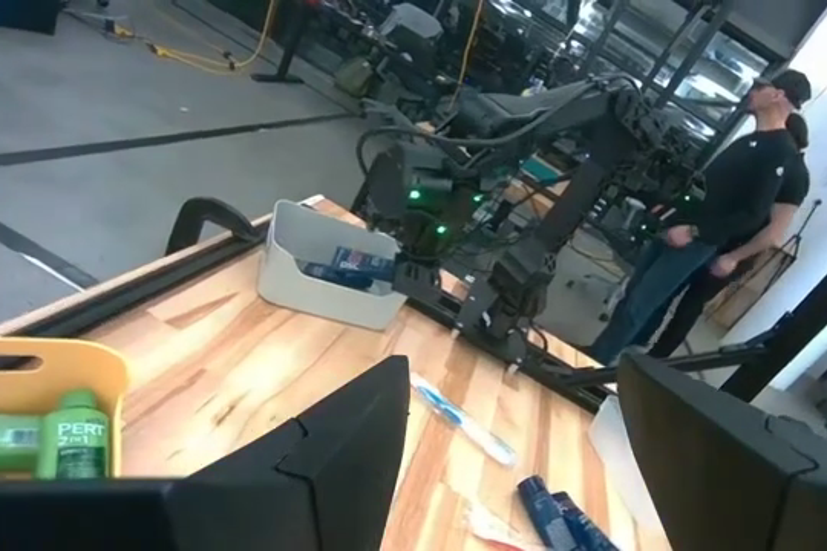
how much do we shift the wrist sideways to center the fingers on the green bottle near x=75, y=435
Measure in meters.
Just about 0.277 meters to the left.
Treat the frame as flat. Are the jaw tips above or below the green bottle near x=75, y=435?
In the frame, the jaw tips are above the green bottle near x=75, y=435.
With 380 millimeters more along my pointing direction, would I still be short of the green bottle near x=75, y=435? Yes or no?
No
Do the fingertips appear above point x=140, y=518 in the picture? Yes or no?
Yes.
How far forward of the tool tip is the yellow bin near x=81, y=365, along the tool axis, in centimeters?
21.1 centimeters from the fingertips.
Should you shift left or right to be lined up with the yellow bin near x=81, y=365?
Hmm, left.
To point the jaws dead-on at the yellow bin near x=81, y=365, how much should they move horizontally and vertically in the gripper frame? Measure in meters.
It's 0.292 meters to the left and 0.121 meters down.
